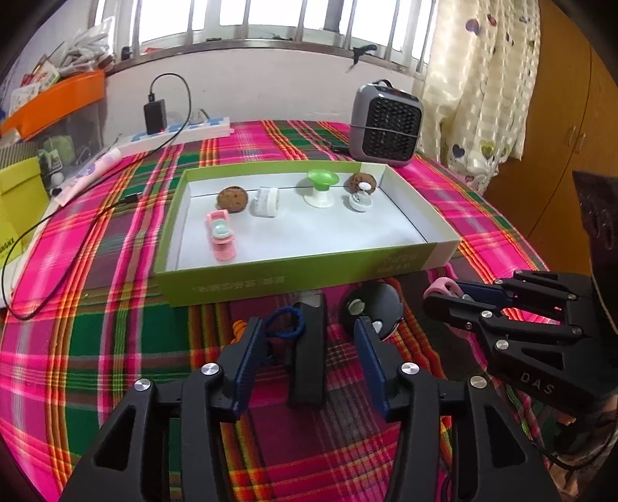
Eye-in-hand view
1. Do you think the box near 297,270 or the black block near 307,348 is closer to the camera? Reply in plain English.
From the camera's viewpoint, the closer of the box near 297,270 and the black block near 307,348 is the black block.
2. From the camera's point of view, which is nearer: the spot at 162,164 or the spot at 331,164? Reply in plain English.
In the depth comparison of the spot at 162,164 and the spot at 331,164, the closer one is the spot at 331,164.
3. between the spot at 379,431 and the spot at 218,336 which is further from camera
Reply in plain English.
Of the spot at 379,431 and the spot at 218,336, the one sitting further away is the spot at 218,336.
